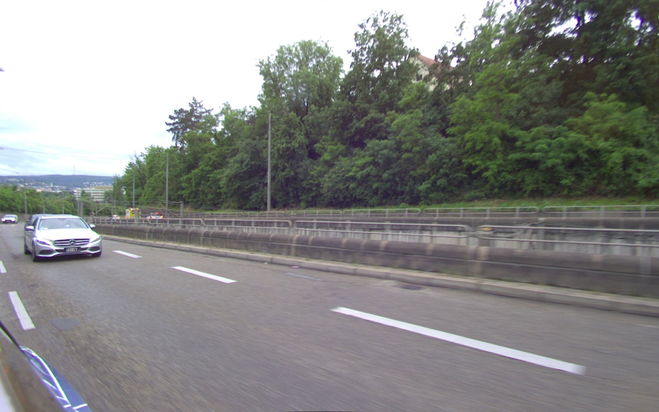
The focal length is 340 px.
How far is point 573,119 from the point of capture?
23387mm

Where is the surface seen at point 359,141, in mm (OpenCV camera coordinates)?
(4326, -7417, 41622)

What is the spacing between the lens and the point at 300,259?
9585 mm

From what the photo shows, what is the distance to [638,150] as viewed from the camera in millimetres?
19617

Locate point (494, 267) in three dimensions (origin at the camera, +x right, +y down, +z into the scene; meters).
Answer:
(3.30, 1.19, 6.65)

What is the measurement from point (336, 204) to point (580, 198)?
19.2 meters

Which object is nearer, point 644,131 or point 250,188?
point 644,131

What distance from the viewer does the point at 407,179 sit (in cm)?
2816

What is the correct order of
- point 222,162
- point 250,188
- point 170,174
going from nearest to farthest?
1. point 250,188
2. point 222,162
3. point 170,174

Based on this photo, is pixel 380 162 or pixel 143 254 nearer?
pixel 143 254

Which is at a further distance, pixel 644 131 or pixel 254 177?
pixel 254 177

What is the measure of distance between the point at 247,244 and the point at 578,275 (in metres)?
8.96

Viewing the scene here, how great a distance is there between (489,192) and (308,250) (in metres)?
19.6

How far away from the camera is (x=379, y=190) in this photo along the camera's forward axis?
30873mm

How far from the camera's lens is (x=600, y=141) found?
66.7 ft

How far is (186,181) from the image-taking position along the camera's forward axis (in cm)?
5584

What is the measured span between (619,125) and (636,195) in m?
4.04

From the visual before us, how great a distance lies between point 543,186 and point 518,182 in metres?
1.60

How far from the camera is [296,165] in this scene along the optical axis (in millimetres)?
36785

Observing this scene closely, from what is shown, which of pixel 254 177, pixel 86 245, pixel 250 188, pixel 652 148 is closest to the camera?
pixel 86 245

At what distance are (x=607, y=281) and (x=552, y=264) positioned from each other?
77 cm

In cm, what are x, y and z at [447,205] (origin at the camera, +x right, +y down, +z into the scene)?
(925, 2, 2580)

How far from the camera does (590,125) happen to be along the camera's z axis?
73.4 feet
